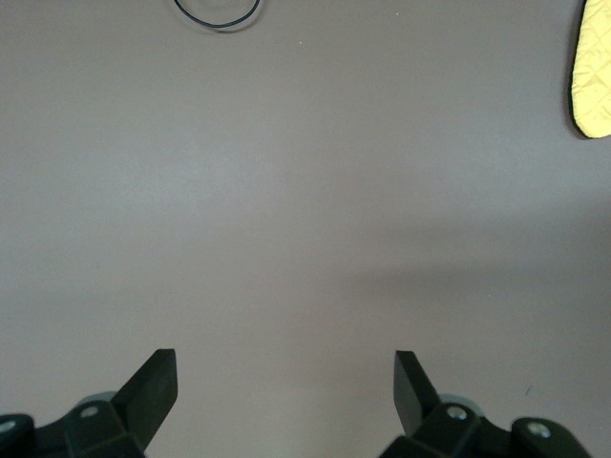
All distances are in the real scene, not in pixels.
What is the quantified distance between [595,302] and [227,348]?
61.2cm

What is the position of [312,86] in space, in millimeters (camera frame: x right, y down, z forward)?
(6, -230, 579)

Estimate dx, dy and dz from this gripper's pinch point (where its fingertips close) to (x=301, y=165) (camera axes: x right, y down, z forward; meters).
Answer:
(-0.001, -0.170, 0.425)

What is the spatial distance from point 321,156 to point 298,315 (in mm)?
262

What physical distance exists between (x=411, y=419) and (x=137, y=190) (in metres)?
0.579

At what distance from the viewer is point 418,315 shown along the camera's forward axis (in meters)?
0.608

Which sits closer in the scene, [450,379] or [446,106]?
[446,106]

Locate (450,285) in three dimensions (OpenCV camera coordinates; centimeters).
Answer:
(23.1, 8.6, 60.3)

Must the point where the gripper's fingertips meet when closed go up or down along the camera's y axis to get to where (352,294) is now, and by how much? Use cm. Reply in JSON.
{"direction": "down", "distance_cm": 3.8}

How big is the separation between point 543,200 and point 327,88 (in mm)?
390

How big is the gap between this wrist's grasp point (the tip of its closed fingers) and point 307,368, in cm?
48.3

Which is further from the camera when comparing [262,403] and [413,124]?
[262,403]

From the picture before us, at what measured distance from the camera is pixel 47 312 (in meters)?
0.616

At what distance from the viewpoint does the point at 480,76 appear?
57.5cm

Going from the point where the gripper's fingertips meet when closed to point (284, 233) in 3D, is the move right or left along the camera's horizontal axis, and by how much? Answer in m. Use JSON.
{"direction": "left", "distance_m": 0.029}

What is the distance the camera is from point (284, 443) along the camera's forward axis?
0.631m

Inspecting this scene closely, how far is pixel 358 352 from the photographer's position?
2.017 feet

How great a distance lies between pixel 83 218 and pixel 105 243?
55 mm

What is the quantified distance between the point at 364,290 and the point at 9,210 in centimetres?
59.7

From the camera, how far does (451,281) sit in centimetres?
60.3

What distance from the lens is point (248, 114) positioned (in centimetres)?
58.4

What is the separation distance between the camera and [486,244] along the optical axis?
0.597 metres

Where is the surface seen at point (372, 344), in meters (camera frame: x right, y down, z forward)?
(0.107, 0.186, 0.613)

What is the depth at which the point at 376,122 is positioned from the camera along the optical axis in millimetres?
582
